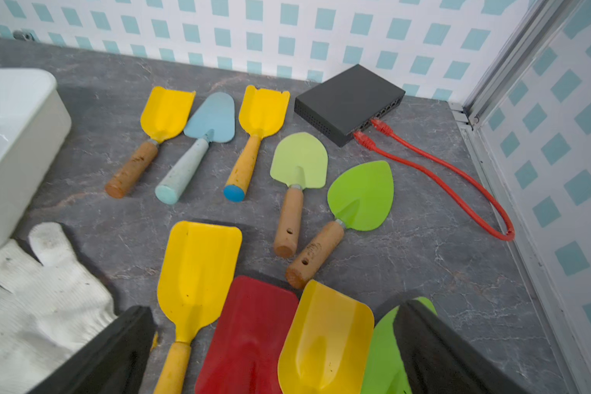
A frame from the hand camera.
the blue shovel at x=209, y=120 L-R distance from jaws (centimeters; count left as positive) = 10
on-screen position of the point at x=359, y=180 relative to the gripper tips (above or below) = above
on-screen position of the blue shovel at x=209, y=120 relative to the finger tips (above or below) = above
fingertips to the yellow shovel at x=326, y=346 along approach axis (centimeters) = 7
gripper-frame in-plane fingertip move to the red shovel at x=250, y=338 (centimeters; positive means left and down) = 2, 13
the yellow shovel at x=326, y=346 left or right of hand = right
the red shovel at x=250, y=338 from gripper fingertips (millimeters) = 160
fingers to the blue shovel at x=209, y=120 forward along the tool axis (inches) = 13
